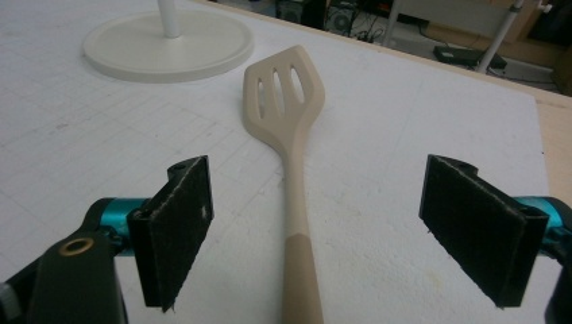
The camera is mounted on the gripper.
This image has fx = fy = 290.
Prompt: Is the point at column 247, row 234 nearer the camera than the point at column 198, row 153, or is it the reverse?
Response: The point at column 247, row 234

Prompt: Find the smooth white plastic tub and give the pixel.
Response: I can't find the smooth white plastic tub in this picture.

